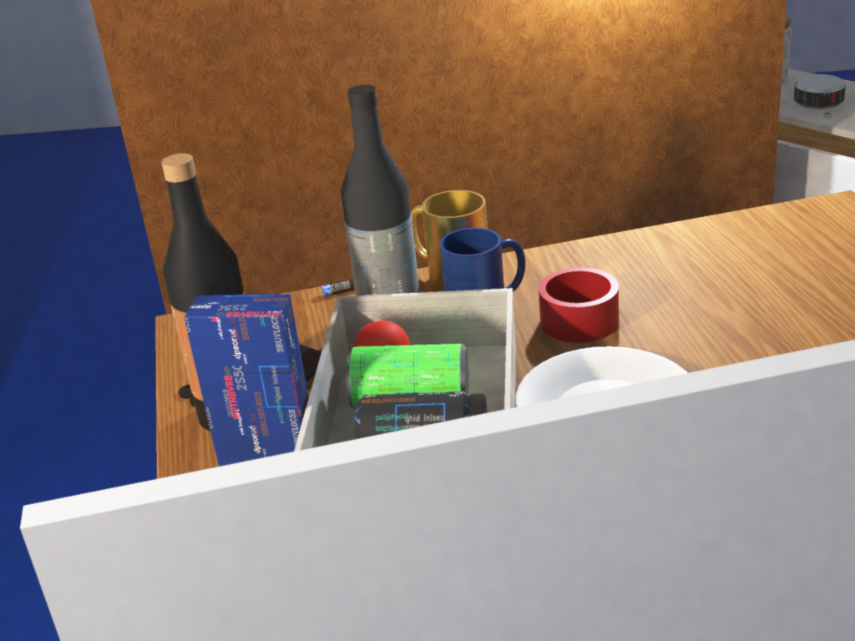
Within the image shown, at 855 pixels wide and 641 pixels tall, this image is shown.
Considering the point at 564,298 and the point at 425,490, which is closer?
the point at 425,490

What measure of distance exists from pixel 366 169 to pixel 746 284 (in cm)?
49.1

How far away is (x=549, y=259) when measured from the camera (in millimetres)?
1511

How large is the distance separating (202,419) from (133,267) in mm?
2492

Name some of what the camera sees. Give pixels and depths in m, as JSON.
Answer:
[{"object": "bottle", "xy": [376, 207], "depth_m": 1.275}, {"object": "can", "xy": [406, 370], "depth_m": 1.174}]

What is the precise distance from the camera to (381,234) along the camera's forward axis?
129.2 centimetres

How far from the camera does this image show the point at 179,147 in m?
1.63

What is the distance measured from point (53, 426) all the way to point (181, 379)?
1706 mm

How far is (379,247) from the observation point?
51.19 inches

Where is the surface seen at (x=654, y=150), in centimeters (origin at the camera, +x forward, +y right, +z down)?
(178.4, 34.9, -26.2)

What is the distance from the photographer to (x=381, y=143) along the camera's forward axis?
1.27 meters

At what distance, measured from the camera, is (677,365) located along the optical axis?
4.056 feet

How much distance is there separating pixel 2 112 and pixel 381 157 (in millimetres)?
3914

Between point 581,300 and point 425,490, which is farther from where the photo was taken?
point 581,300

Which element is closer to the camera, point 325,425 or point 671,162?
point 325,425

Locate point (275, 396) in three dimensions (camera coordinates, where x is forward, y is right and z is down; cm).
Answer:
(112.4, -14.8, 7.3)

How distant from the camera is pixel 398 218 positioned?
1.29 metres

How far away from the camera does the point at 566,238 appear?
1828 millimetres
